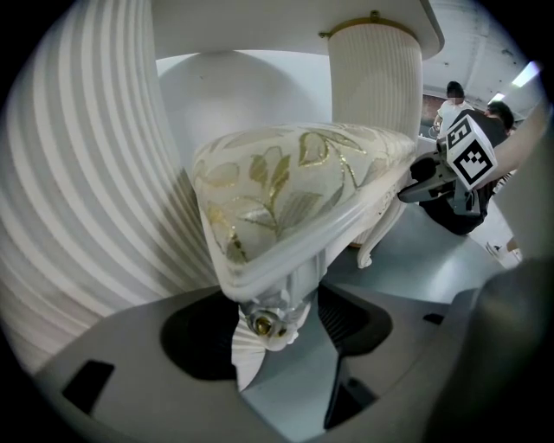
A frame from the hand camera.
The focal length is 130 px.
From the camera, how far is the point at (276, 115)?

0.516 m.

